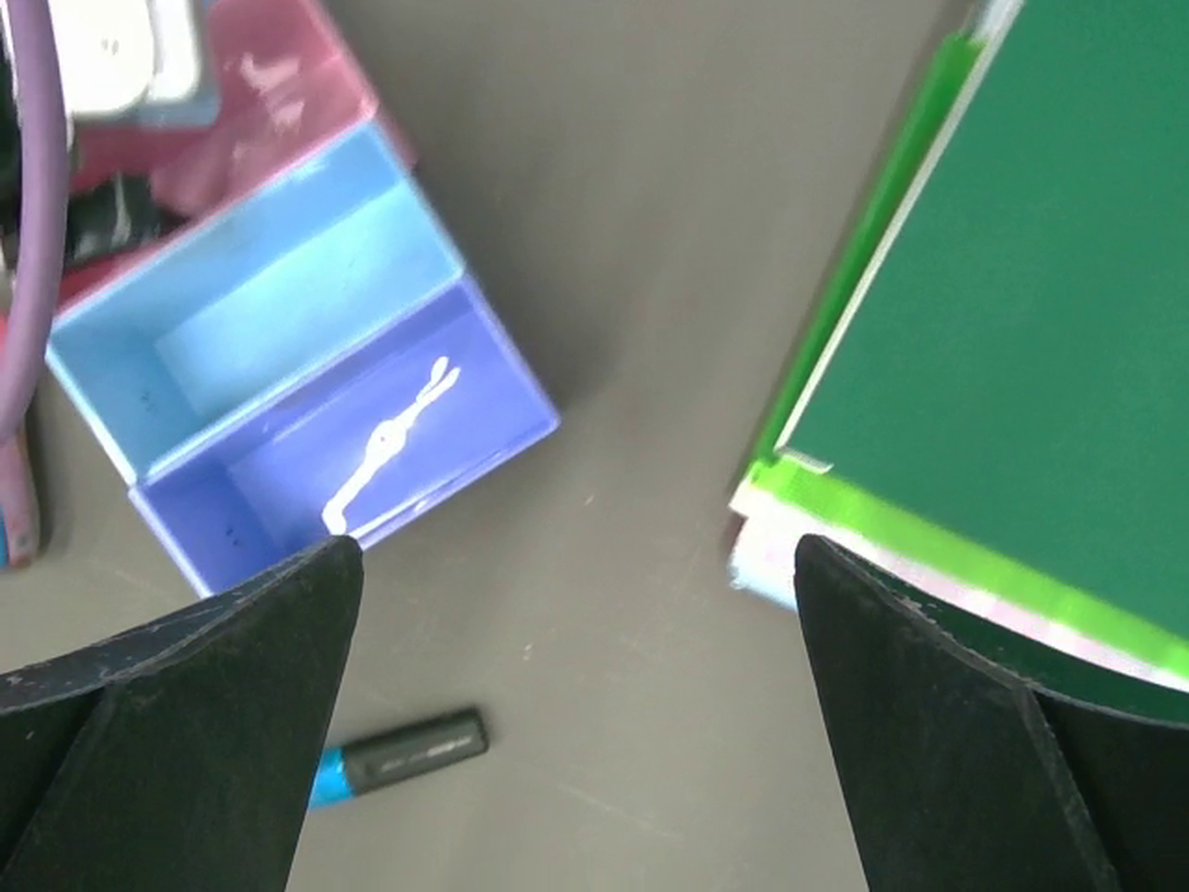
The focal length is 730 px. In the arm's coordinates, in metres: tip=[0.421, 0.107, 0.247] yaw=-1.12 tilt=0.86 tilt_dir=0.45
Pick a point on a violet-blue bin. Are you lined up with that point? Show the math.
Violet-blue bin: at (353, 456)
Where the gripper would land, going straight down: (580, 487)
Offset right in the image ≈ -0.116 m
Offset up in the image ≈ 0.016 m
Image right, in the arm's axes = (cos(yaw), sin(yaw)) = (cos(-1.12), sin(-1.12)) = (0.436, -0.900)
Image up, in the arm's axes = (-sin(yaw), cos(yaw)) = (0.900, 0.436)
Move = offset right × image right + offset up × image up = -0.116 × (0.436, -0.900) + 0.016 × (0.900, 0.436) = (-0.036, 0.111) m
Goal = tip + move = (0.421, 0.107) + (-0.036, 0.111) = (0.385, 0.218) m
Length of the move = √((-0.036)² + 0.111²) = 0.117 m
Lined up (within 0.02 m)? 0.117 ≥ 0.02, so no
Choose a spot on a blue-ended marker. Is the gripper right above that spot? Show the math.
Blue-ended marker: at (400, 753)
Where the gripper would land, going straight down: (580, 487)
Offset right in the image ≈ -0.092 m
Offset up in the image ≈ -0.137 m
Image right, in the arm's axes = (cos(yaw), sin(yaw)) = (cos(-1.12), sin(-1.12)) = (0.436, -0.900)
Image up, in the arm's axes = (-sin(yaw), cos(yaw)) = (0.900, 0.436)
Move = offset right × image right + offset up × image up = -0.092 × (0.436, -0.900) + (-0.137) × (0.900, 0.436) = (-0.163, 0.023) m
Goal = tip + move = (0.421, 0.107) + (-0.163, 0.023) = (0.258, 0.130) m
Length of the move = √((-0.163)² + 0.023²) = 0.165 m
Lined up (within 0.02 m)? 0.165 ≥ 0.02, so no
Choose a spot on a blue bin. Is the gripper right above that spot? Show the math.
Blue bin: at (261, 327)
Where the gripper would land, going straight down: (580, 487)
Offset right in the image ≈ -0.165 m
Offset up in the image ≈ 0.081 m
Image right, in the arm's axes = (cos(yaw), sin(yaw)) = (cos(-1.12), sin(-1.12)) = (0.436, -0.900)
Image up, in the arm's axes = (-sin(yaw), cos(yaw)) = (0.900, 0.436)
Move = offset right × image right + offset up × image up = -0.165 × (0.436, -0.900) + 0.081 × (0.900, 0.436) = (0.001, 0.184) m
Goal = tip + move = (0.421, 0.107) + (0.001, 0.184) = (0.422, 0.291) m
Length of the move = √(0.001² + 0.184²) = 0.184 m
Lined up (within 0.02 m)? 0.184 ≥ 0.02, so no
